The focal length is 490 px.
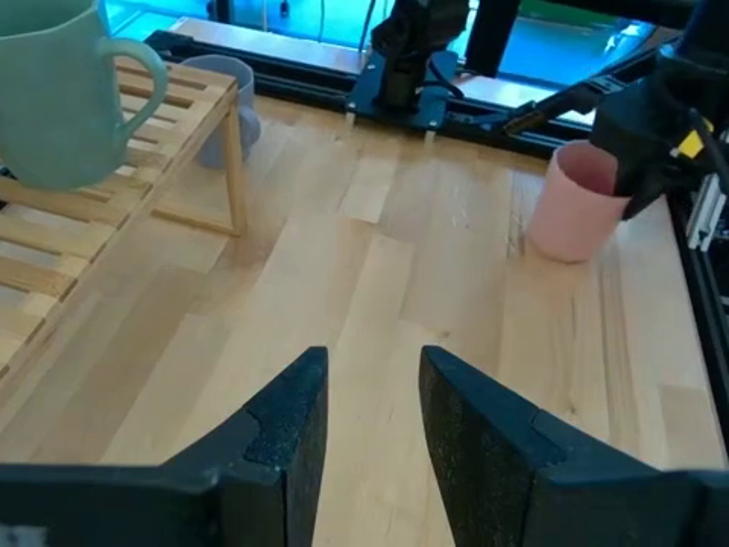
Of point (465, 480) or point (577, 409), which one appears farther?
point (577, 409)

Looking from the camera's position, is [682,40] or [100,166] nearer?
[100,166]

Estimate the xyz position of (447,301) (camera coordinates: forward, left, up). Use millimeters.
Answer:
(488, -80, -28)

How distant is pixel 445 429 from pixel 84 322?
1.392 feet

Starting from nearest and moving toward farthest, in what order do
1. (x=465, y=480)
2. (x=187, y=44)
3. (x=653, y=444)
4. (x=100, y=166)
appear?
(x=465, y=480) → (x=100, y=166) → (x=653, y=444) → (x=187, y=44)

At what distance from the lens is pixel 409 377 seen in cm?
42.9

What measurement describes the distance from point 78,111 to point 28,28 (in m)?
0.056

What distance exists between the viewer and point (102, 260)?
0.873 ft

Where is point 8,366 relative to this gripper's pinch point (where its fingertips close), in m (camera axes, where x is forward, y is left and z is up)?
(0.106, 0.168, -0.024)

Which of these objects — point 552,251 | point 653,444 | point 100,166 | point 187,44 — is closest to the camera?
point 100,166

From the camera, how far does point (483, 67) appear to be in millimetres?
1124

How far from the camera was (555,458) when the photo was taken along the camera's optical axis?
0.062 meters

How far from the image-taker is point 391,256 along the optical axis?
518 millimetres

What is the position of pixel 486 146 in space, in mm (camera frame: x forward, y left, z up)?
(663, -160, 167)

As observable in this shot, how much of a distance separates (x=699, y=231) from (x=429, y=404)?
0.614 meters

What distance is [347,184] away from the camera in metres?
0.581

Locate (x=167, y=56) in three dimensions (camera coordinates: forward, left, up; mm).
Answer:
(701, 289, 318)

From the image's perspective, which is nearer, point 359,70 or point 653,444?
point 653,444

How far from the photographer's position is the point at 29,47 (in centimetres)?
21.9

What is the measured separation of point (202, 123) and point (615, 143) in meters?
0.310

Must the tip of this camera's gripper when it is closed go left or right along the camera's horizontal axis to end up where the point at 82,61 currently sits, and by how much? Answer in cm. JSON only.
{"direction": "left", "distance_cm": 14.6}

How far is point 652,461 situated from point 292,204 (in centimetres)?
41.2

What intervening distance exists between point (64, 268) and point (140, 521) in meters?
0.263

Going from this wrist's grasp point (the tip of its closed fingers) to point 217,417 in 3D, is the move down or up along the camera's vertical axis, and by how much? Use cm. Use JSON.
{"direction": "down", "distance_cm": 9.5}

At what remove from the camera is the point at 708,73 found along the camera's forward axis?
36.8 centimetres

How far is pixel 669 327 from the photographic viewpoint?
0.503 meters

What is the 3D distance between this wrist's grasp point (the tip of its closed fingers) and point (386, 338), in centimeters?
34.5
